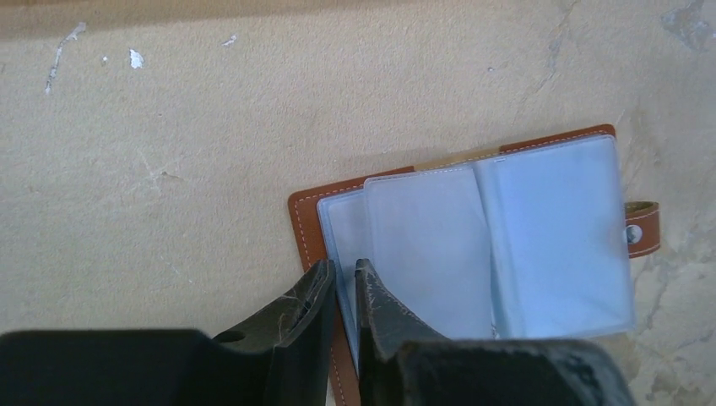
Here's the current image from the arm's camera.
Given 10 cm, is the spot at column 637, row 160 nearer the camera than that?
no
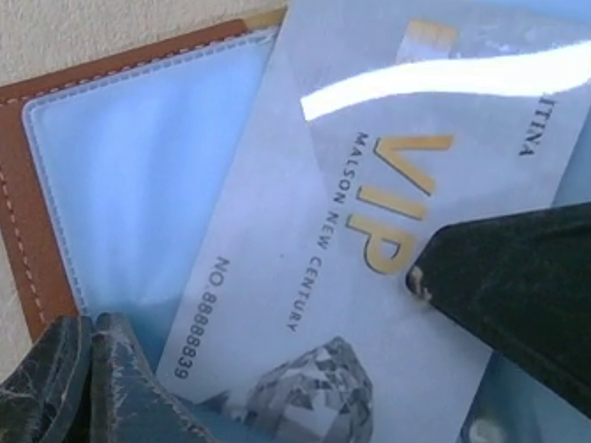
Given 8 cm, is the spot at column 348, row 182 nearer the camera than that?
no
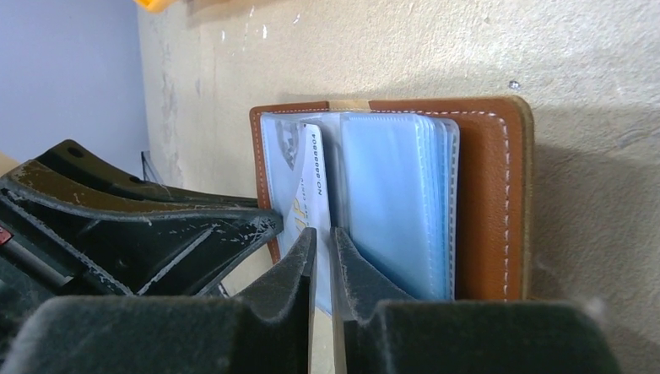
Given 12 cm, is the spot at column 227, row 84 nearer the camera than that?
no
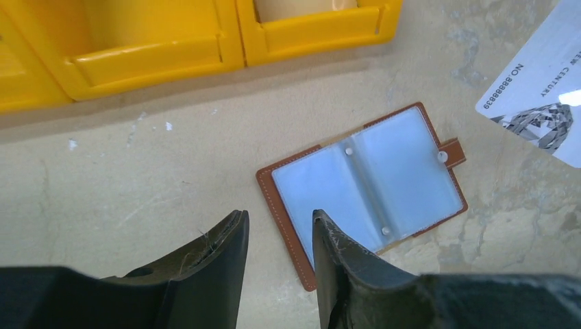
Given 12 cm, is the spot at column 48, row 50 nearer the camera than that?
no
